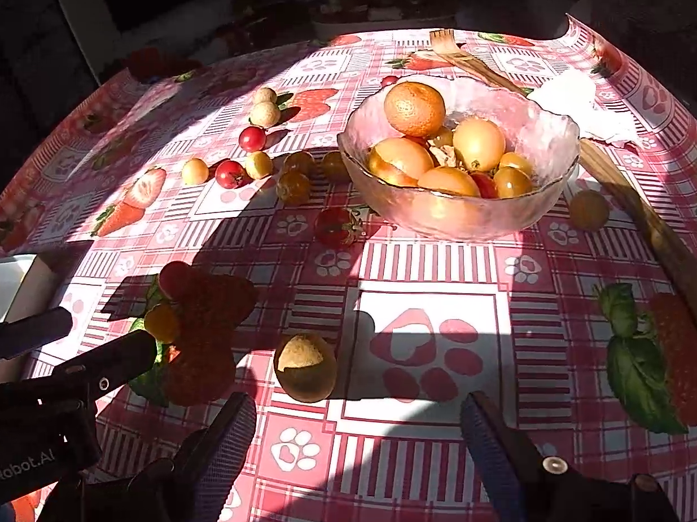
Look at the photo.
1. Which side of the tan fruit at pixel <305, 368> is the mandarin on in the image, left or right?
Right
2. Is the 1 cm opening of the gripper too small for the tan fruit at pixel <305, 368>?
Yes
3. I need the image direction: is the tan fruit at pixel <305, 368> up or down from the mandarin in this shot?
Down
